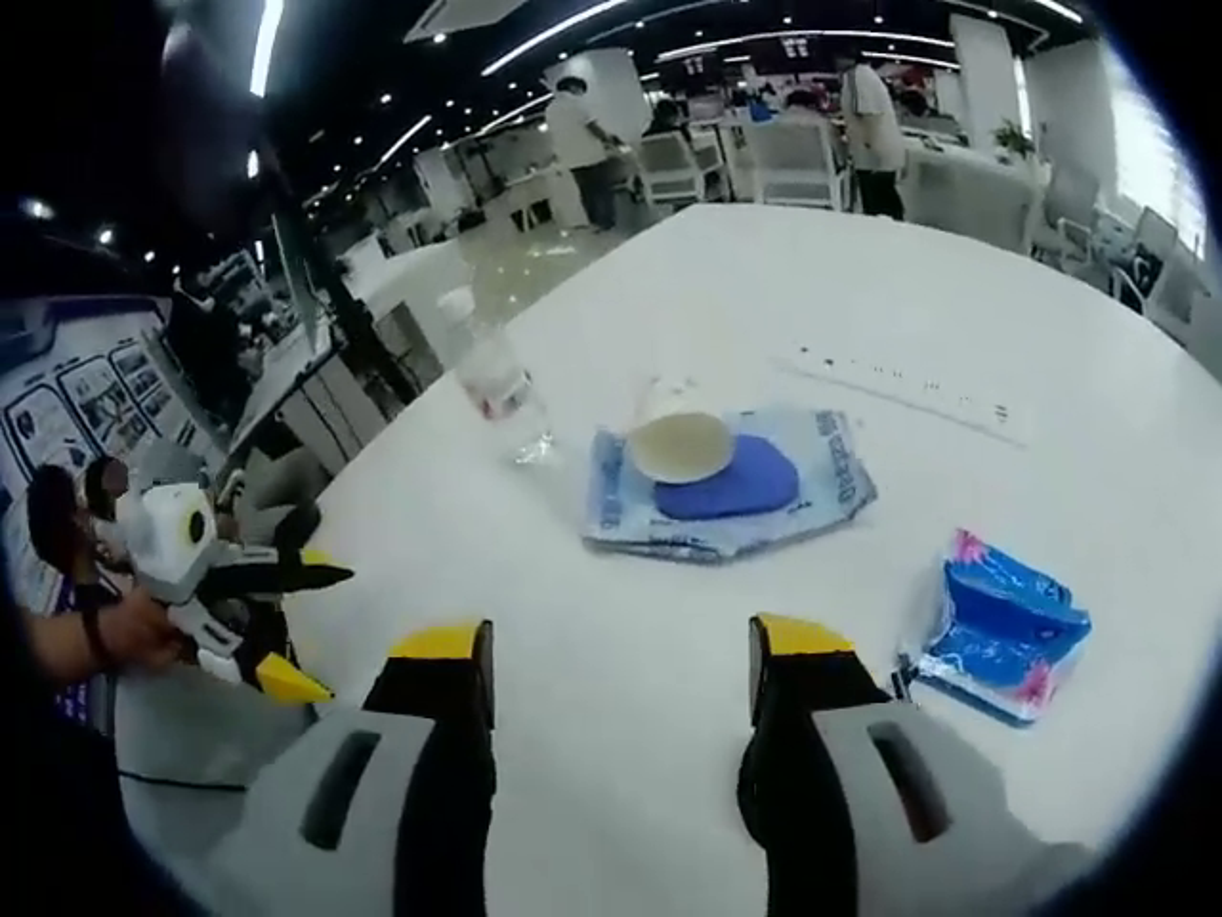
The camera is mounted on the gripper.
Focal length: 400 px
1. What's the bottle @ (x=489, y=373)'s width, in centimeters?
5.2
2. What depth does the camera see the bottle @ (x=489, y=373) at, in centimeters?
31.6
